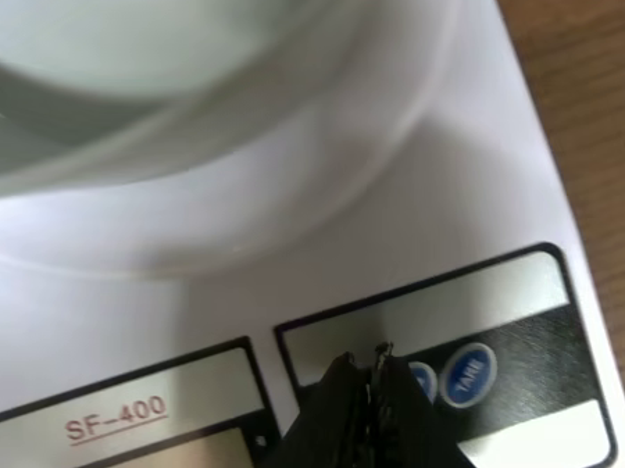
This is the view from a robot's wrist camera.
Query: Suppose a fan blew on the TARE button at (470, 370) from the side that faces away from the centre of the picture. Which way would it get pushed, right or left?
(A) right
(B) left
Result: B
Query: If someone blew on the TARE button at (470, 370) from the side facing the middle of the photo, which way would it drift in the image, left or right?
(A) right
(B) left
Result: A
Query: Drag the scale at (149, 374) horizontally toward the nearest side edge of the frame. Which of its sides is at the back, right or left?
(A) left
(B) right
Result: B
